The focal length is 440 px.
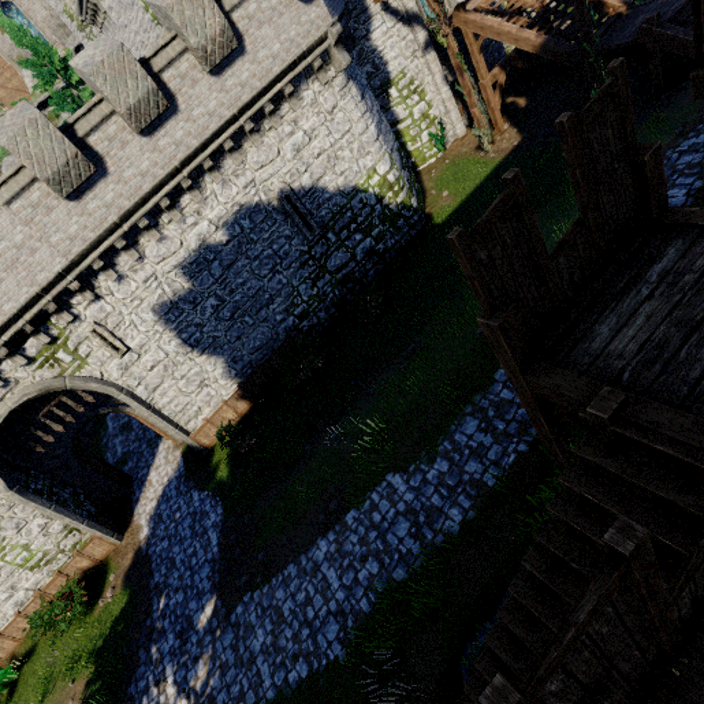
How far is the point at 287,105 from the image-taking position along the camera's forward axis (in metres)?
16.8

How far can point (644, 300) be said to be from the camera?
18.5ft

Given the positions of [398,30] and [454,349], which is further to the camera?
[398,30]

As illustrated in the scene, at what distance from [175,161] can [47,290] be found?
580 centimetres

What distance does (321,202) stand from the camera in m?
18.5

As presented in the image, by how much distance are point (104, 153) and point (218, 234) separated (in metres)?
4.12

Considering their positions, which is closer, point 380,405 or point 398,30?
point 380,405

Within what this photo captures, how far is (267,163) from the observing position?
1698 cm

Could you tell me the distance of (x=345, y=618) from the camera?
9455 millimetres

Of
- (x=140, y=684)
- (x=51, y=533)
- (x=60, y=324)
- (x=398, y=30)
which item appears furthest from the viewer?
(x=398, y=30)

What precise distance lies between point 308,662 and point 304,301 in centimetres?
1348

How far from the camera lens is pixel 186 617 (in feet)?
42.7

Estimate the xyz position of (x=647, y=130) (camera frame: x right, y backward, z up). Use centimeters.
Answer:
(996, -1520, 738)

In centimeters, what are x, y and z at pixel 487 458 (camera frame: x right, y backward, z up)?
(290, -915, -231)

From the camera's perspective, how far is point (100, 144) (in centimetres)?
1389

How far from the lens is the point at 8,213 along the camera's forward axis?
13.2 metres

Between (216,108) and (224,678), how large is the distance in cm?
1711

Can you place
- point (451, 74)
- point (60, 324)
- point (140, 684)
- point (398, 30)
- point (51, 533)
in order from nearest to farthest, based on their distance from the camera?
point (140, 684) < point (60, 324) < point (51, 533) < point (398, 30) < point (451, 74)

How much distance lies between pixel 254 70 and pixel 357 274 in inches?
328

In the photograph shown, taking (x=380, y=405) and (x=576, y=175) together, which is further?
(x=380, y=405)

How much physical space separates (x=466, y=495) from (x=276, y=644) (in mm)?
6156

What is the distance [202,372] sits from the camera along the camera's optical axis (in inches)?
700

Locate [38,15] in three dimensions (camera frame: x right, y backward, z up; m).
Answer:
(-28.26, -42.63, 30.14)
